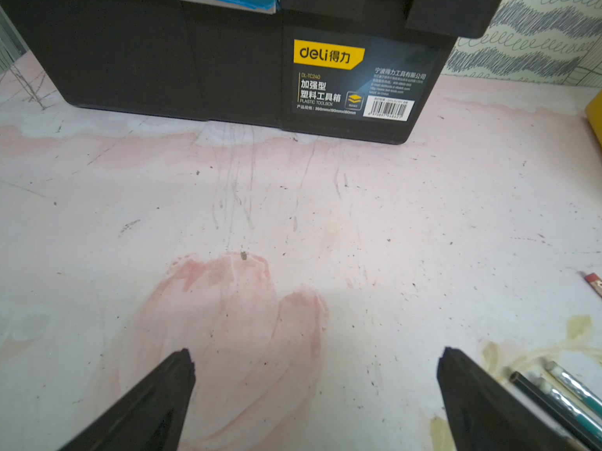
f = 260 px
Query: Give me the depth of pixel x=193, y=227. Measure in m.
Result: 0.195 metres
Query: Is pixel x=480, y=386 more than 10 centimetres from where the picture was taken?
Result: No
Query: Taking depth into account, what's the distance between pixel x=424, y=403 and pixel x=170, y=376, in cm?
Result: 13.0 centimetres
